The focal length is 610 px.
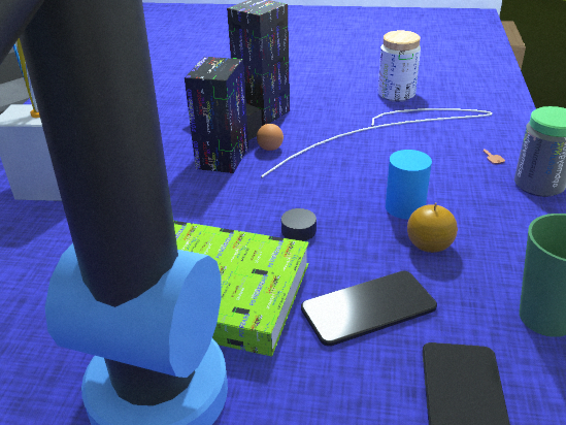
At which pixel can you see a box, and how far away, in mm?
[218, 113], 870 mm

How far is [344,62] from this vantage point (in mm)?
1269

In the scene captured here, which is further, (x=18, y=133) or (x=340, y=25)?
(x=340, y=25)

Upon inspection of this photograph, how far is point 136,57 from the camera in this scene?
15.10 inches

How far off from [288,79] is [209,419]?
65.5 cm

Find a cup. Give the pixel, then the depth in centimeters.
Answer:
[557,278], 59.1 centimeters

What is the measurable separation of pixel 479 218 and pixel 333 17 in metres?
0.859

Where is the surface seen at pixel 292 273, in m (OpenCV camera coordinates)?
(0.010, 0.069, 0.684)

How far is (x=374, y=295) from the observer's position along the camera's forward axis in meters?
0.689

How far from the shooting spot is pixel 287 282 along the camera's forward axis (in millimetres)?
673

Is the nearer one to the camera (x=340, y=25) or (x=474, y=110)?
(x=474, y=110)

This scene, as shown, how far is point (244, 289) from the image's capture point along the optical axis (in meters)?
0.665

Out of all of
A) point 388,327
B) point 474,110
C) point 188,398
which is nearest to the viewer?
point 188,398

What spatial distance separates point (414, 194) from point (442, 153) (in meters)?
0.192

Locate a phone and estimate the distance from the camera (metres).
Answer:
(367,307), 0.674 metres

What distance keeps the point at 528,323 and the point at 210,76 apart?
0.514 metres

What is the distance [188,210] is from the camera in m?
0.847

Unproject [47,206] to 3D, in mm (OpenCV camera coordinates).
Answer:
(-336, -8, 864)

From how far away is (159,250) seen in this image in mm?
462

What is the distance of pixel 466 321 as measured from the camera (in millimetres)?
665
